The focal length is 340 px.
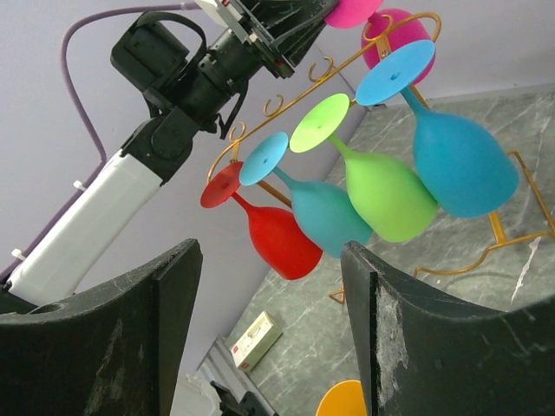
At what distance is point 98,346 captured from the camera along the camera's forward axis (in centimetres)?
6.8

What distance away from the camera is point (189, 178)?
73.2 cm

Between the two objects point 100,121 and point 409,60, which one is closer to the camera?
point 409,60

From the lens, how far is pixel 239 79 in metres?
0.39

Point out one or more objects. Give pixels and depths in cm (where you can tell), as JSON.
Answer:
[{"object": "hanging glasses", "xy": [381, 192]}, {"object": "gold rails", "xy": [347, 62]}, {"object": "small white box", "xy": [255, 340], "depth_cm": 67.9}]

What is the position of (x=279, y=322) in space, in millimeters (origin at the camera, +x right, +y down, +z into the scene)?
(-9, 245, 712)

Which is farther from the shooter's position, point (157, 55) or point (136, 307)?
point (157, 55)

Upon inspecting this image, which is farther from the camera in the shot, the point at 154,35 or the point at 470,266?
the point at 470,266

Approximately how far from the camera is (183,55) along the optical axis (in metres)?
0.36

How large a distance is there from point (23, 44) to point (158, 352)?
688mm

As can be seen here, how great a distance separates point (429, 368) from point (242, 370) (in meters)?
0.70

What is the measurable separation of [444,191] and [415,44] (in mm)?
141

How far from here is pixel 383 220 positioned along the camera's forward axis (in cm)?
38.0

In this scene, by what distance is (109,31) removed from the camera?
620 mm

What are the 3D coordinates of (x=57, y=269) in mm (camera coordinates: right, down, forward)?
(-232, 65, 346)

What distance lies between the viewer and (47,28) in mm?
576

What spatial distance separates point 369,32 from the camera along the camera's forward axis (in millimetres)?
368

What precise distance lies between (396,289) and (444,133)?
0.889 feet
